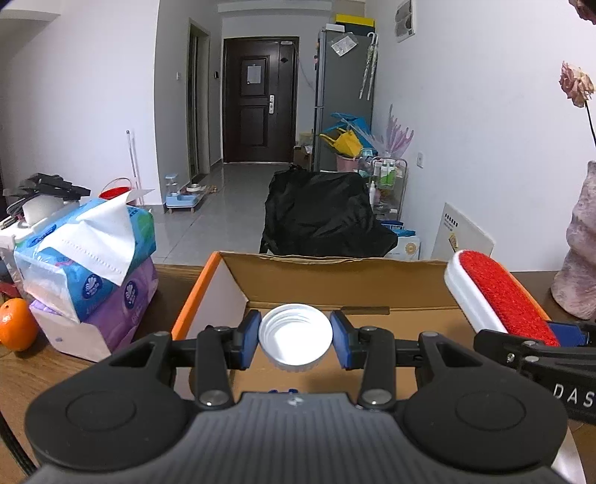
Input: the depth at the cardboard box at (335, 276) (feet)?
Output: I'd say 0.9 feet.
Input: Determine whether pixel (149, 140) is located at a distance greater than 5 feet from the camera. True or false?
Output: True
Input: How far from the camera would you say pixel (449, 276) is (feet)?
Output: It's about 0.6 feet away.
